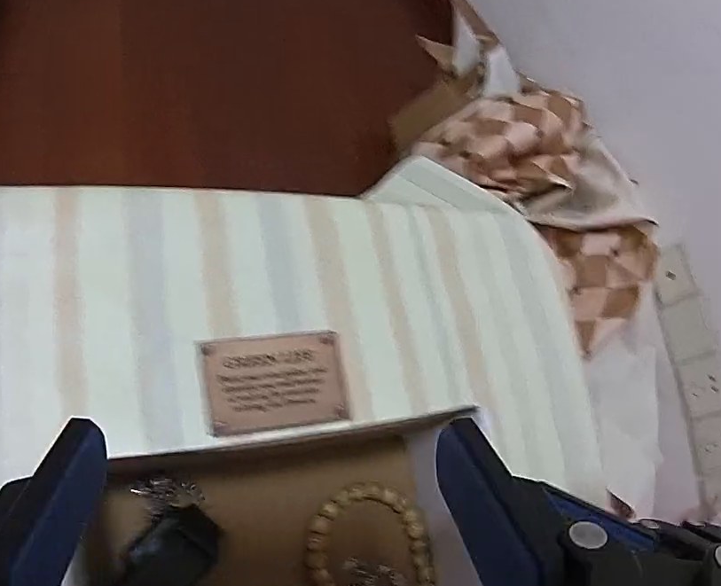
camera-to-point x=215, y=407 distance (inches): 10
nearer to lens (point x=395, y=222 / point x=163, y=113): point x=395, y=222
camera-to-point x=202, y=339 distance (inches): 11
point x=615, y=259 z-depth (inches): 28
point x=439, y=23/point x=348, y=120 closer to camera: point x=348, y=120
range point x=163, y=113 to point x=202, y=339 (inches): 28
